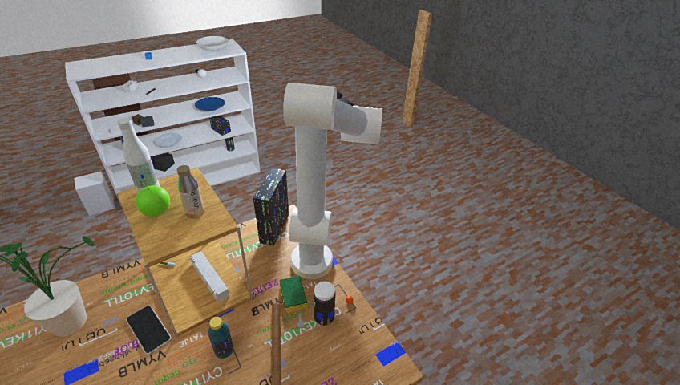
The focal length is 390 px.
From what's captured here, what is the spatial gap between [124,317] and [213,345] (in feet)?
1.092

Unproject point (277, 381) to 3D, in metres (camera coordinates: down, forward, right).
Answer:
(0.488, 1.011, -0.161)

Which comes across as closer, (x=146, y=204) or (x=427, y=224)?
(x=146, y=204)

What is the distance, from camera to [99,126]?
222.1 centimetres

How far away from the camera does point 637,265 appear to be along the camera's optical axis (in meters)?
2.251

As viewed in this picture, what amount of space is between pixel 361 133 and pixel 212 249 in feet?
2.154

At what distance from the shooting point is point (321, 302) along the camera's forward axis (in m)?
1.086

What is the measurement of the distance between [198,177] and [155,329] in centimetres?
45.4

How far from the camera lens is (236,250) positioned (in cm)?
137.7

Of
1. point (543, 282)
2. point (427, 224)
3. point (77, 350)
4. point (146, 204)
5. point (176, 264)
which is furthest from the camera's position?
point (427, 224)

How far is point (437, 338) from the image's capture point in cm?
185.7

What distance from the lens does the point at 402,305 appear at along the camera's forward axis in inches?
78.34

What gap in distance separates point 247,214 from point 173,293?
4.136 ft

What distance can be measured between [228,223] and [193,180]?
0.461 feet

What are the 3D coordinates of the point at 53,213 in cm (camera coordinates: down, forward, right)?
(13.1, 240.7, -176.5)

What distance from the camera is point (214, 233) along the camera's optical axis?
999 mm

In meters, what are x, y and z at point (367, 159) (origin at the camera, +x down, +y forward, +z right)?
(-0.253, 2.971, 0.210)

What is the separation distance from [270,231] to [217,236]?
0.363 metres

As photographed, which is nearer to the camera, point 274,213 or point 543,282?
point 274,213

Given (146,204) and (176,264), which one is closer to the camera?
(146,204)

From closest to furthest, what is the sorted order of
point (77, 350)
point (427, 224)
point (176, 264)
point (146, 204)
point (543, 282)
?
point (146, 204) < point (77, 350) < point (176, 264) < point (543, 282) < point (427, 224)

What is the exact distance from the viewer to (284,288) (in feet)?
4.014

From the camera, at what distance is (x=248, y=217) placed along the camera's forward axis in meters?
2.439
